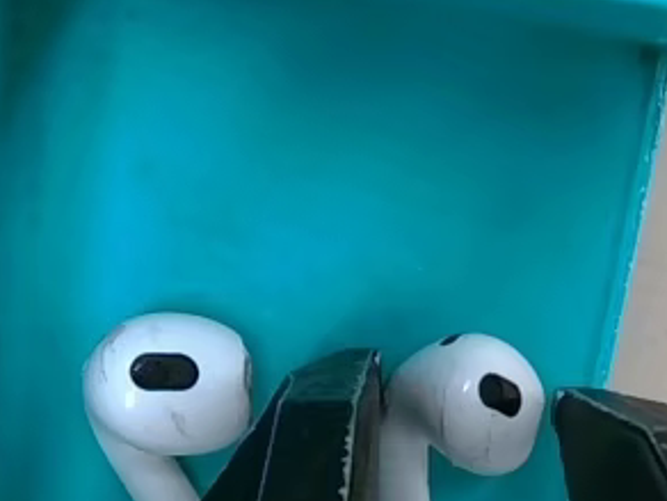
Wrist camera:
sensor-to-pixel (403, 204) distance ... 103mm
viewer distance to pixel (87, 51) ... 96mm
direct distance pixel (87, 51)–pixel (460, 296) ... 48mm
pixel (129, 293) range from camera ... 102mm
sensor-to-pixel (30, 273) distance ... 99mm
camera-to-pixel (428, 184) distance ... 103mm
pixel (460, 296) z distance from camera ... 107mm
estimated 3D distance, pixel (129, 293) to pixel (403, 204) ... 32mm
